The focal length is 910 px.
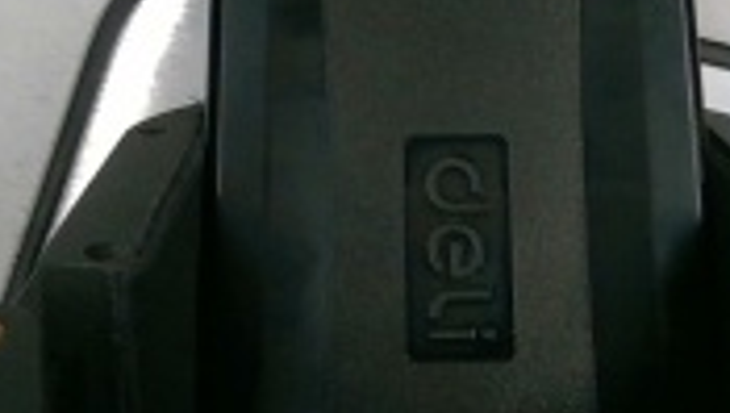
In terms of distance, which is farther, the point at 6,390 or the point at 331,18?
the point at 331,18

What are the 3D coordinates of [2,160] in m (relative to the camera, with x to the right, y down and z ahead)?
(-0.052, -0.007, 0.129)

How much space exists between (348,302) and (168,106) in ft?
0.19

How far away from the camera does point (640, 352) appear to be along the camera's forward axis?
80mm

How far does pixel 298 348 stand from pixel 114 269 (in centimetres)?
2.0

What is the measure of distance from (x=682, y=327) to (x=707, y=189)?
13 mm

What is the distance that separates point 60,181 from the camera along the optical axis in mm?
125

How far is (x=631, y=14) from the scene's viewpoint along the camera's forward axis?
0.08 meters

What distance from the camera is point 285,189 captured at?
8.2cm

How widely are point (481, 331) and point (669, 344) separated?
0.054 feet

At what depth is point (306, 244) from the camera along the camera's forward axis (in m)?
0.08

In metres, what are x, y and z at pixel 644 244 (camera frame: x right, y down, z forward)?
(0.025, 0.003, 0.081)

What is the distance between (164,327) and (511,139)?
34 mm

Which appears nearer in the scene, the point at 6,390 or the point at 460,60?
the point at 6,390

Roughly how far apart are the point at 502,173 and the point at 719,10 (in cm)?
6.6

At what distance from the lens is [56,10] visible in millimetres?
131

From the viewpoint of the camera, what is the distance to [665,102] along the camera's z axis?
8.1 cm

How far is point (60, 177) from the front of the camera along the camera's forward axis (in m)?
0.12

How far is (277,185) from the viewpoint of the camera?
0.08 meters

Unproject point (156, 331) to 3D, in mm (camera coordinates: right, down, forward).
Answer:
(-16, 10, 72)
